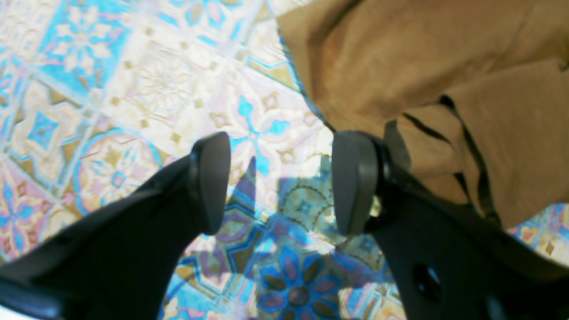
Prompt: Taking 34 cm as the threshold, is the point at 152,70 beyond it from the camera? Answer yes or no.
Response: no

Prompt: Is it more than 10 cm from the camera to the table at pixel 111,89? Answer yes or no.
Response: yes

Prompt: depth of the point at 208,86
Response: 20.3 cm

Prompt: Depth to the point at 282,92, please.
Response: 19.6 cm

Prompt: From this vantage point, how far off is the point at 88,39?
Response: 21.7 cm

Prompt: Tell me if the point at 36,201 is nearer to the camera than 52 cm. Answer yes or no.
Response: yes

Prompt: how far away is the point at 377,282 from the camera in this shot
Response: 18.4 cm

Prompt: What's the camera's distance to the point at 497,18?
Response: 16.9 cm

